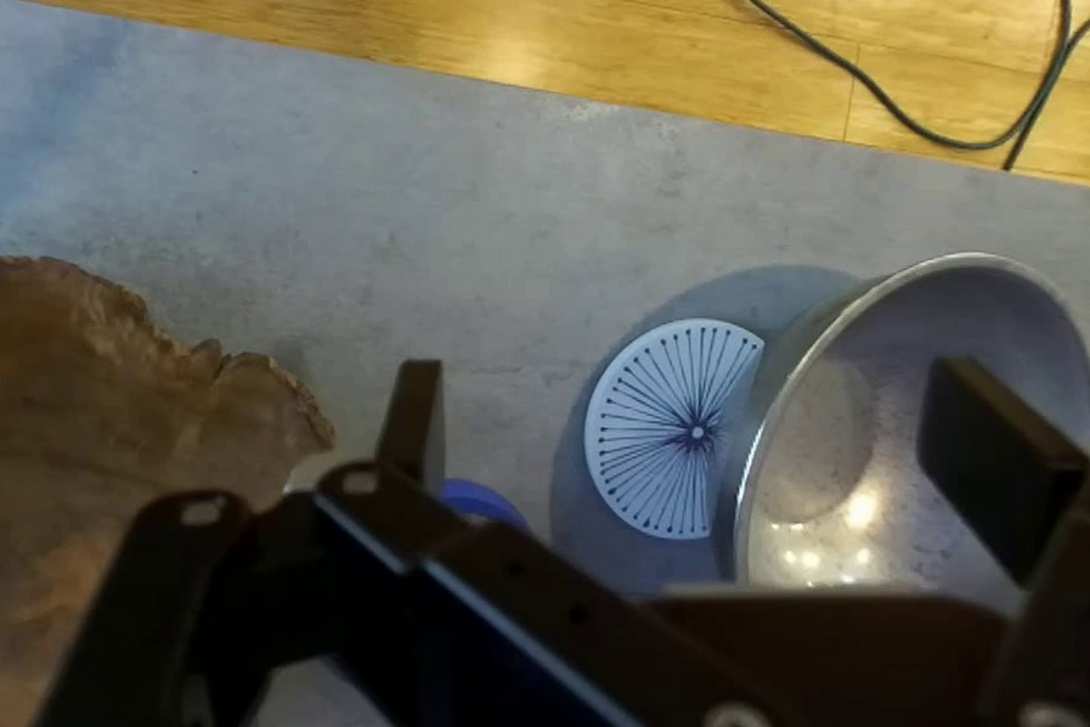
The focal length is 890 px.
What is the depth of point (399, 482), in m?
0.115
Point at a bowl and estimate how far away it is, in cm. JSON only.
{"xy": [899, 400], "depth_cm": 43.7}
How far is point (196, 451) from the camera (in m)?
0.344
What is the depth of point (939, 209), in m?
0.430
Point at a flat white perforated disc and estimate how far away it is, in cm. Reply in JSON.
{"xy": [668, 428], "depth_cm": 40.6}
